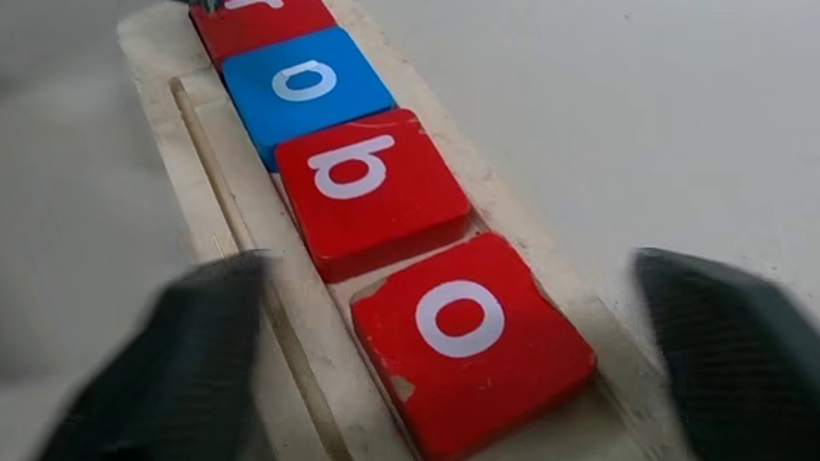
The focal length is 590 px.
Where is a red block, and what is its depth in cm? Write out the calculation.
Location: (476, 356)
Edges: (426, 259), (519, 424)
Size in the image = √((519 − 426)² + (424 − 259)²) = 189 px
True size ≈ 3.0 cm
Distance = focal length × true size ÷ size in the image = 590 × 3.0 ÷ 189 = 9.4 cm
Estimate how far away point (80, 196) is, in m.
0.126
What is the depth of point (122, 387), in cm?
6.2
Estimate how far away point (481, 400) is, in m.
0.085
